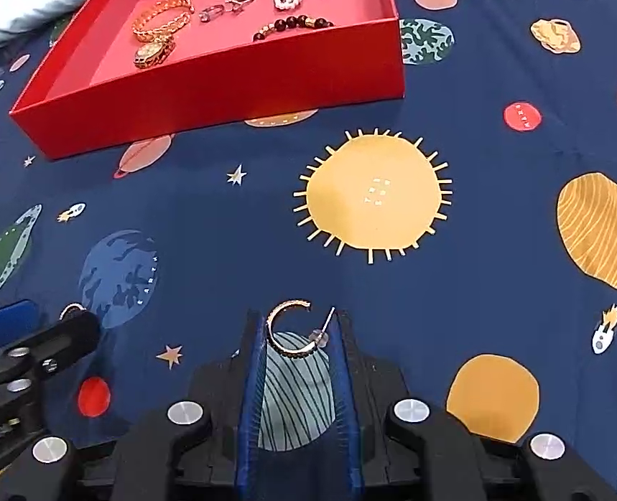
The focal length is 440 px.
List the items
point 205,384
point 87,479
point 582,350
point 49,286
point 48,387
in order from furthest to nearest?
point 49,286
point 48,387
point 582,350
point 205,384
point 87,479

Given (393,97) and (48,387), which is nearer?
(48,387)

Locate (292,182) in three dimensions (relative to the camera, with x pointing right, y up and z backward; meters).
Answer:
(-0.007, 0.032, -0.210)

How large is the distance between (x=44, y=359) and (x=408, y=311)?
5.43 inches

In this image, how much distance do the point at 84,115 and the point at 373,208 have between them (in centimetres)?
17.7

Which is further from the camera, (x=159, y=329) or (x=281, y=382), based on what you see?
(x=159, y=329)

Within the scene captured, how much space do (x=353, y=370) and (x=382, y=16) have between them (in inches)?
9.81

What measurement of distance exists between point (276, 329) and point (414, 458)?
108 mm

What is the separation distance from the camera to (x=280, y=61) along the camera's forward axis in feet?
0.660

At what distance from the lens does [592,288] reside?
15.2 centimetres

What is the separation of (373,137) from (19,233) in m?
0.224

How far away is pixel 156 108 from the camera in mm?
229

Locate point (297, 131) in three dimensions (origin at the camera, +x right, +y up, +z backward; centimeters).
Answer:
(-0.5, 6.1, -22.5)

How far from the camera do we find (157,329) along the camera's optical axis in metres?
0.188

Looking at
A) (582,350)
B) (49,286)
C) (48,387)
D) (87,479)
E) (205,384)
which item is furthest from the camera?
(49,286)

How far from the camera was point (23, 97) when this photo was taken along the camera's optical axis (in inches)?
9.31

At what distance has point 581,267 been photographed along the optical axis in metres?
0.157

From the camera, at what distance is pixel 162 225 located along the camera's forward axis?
0.709ft

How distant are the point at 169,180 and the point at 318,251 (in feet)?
0.318

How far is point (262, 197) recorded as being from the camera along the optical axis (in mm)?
210

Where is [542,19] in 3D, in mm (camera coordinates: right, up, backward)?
(157, 150, -236)

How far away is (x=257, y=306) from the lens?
18.3cm

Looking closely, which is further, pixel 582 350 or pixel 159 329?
pixel 159 329
